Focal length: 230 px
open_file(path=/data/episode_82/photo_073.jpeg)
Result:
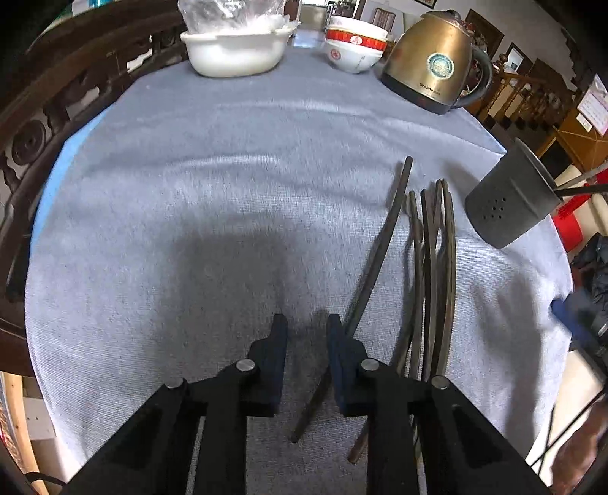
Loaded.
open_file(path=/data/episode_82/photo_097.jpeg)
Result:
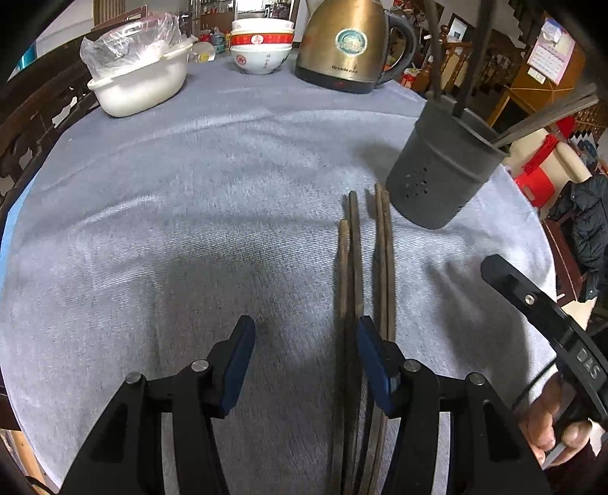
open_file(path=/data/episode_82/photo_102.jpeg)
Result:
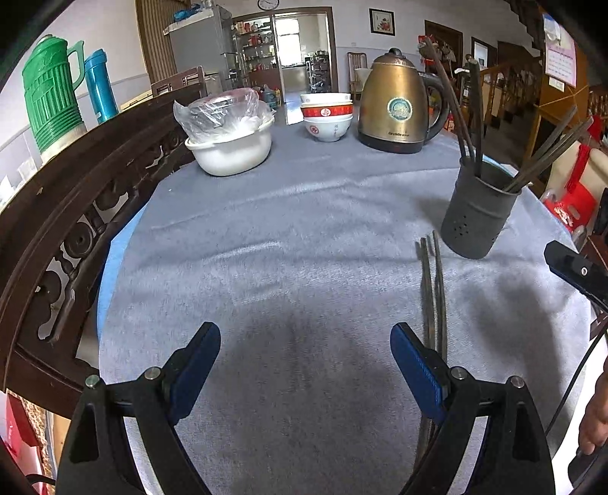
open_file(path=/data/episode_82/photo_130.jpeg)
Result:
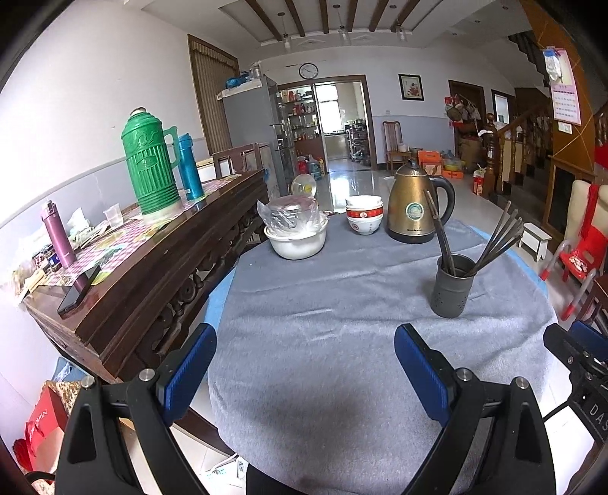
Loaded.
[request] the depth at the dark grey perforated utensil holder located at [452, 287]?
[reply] 34.6 cm.
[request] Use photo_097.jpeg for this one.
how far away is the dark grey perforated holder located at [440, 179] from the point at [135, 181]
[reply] 27.7 cm.
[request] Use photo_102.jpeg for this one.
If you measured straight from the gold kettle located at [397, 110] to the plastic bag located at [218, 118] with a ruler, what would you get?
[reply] 33.4 cm.
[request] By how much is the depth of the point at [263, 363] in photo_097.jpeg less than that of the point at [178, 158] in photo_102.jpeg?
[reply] 42.9 cm.
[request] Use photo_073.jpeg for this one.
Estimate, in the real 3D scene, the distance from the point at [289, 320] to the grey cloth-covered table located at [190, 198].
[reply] 11.5 cm.
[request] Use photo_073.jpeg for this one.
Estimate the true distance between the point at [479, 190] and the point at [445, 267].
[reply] 10.8 cm.
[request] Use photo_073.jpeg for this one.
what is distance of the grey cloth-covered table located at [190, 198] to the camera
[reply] 15.7 cm.
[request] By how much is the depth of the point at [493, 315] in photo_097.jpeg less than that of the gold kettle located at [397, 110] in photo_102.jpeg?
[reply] 19.6 cm.
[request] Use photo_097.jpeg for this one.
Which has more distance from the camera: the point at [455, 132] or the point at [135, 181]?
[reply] The point at [135, 181].
